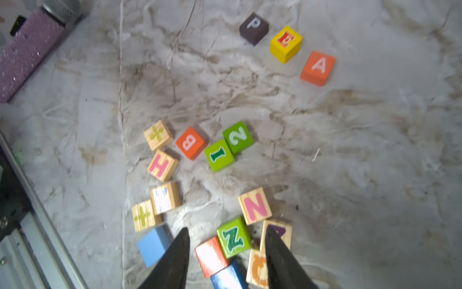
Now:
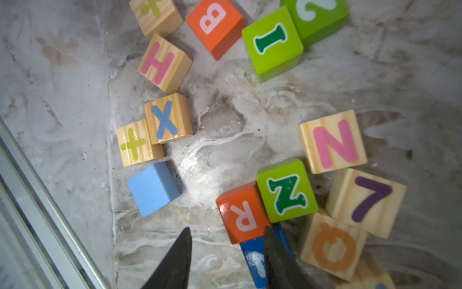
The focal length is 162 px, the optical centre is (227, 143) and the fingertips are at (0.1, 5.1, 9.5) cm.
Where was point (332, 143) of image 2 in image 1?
[254, 206]
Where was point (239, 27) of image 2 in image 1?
[202, 146]
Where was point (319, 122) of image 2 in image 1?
[246, 195]
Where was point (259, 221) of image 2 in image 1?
[219, 258]
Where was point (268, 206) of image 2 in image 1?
[223, 248]
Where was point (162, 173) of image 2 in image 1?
[160, 233]
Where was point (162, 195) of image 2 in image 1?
[160, 249]
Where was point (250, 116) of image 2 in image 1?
[213, 191]
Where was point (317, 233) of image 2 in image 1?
[253, 262]
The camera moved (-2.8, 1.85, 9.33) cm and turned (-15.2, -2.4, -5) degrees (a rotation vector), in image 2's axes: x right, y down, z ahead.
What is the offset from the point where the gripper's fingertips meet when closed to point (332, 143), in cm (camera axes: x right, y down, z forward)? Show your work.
Match in image 1: (254, 206)
Lens distortion: small
Without the rotation = (254, 206) rotated by (15.2, 2.4, 5) degrees = (256, 163)
Disparity in x = 256 − 332 = -76 px
Pixels from centre = 256 − 227 = 29 px
Depth = (focal length × move right − pixels from centre × move ahead) ÷ disparity = (162 × (-2.8) − 29 × 9.33) ÷ (-76) = (-453.6 − 270.57) ÷ (-76) = -724.17 ÷ (-76) = 9.5 cm
Right of the camera = (x − centre x) × depth ÷ focal length = (332 − 227) × 9.5 ÷ 162 = 6.2 cm
Down from the camera = (y − centre y) × depth ÷ focal length = (143 − 143) × 9.5 ÷ 162 = 0.0 cm
Offset = (right, down, depth) − fingertips = (6.2, 0.0, 9.5) − (0.1, 5.1, 9.5) = (6.1, -5.1, 0.0) cm
Between the fingers? no
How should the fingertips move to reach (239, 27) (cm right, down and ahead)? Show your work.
Match in image 1: (202, 146)
Lens distortion: small, but non-square pixels can throw off triangulation
Depth by eye ≈ 10.9 cm
Right of the camera ≈ 0.8 cm
Down from the camera ≈ -7.3 cm
Offset = (right, down, depth) − fingertips = (0.8, -7.3, 10.9) − (0.1, 5.1, 9.5) = (0.7, -12.4, 1.4) cm
Between the fingers? no
